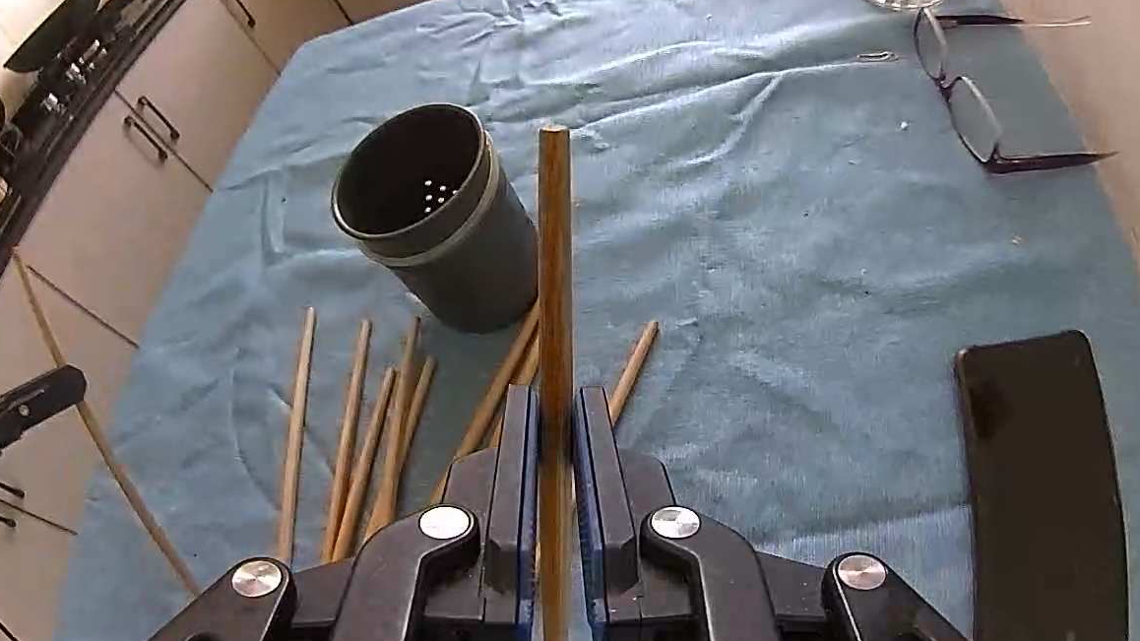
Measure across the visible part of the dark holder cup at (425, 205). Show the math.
Physical size ≈ 12.1 cm
Opposite edges: (384, 123), (489, 331)
Size in the image = √((489 - 384)² + (331 - 123)²) = 233 px
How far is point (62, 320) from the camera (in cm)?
80.0
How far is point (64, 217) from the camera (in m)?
0.821
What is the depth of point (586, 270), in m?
0.327
